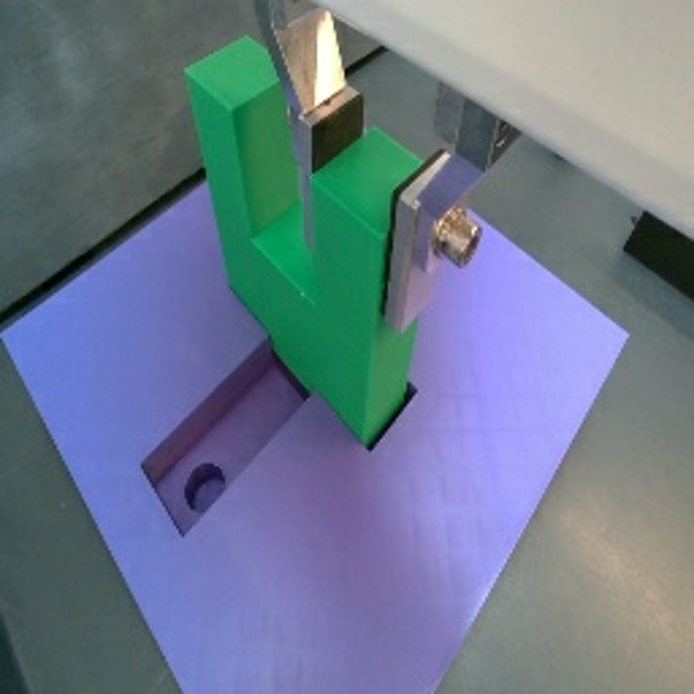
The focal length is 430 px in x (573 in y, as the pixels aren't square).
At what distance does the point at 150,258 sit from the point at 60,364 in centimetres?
6.2

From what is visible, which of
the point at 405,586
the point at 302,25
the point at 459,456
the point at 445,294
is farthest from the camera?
the point at 445,294

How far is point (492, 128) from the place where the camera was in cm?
9.6

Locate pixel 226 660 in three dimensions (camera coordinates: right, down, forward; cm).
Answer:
(-4.1, 8.5, 15.4)

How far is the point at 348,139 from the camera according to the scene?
5.49 inches

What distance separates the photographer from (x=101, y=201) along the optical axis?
1.017 feet

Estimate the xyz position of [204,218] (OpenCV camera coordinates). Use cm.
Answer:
(-8.0, -5.9, 25.2)

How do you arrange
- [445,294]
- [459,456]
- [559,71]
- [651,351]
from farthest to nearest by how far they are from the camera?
1. [651,351]
2. [445,294]
3. [459,456]
4. [559,71]

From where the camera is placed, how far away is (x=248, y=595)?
0.535 ft

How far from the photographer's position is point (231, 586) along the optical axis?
164 millimetres

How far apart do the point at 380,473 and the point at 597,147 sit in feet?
0.457

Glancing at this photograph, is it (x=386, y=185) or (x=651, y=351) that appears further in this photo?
(x=651, y=351)

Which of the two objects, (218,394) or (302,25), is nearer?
(302,25)

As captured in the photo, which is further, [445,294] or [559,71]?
[445,294]

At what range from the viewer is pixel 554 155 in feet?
1.215

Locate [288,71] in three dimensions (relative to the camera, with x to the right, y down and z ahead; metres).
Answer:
(-0.014, -0.060, 0.121)

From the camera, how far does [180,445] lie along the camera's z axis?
0.203 metres

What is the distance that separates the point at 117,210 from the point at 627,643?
375mm

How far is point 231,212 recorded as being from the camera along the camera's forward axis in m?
0.190

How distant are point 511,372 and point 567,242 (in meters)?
0.163

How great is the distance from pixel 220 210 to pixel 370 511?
122 millimetres

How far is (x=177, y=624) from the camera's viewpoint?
0.158 metres
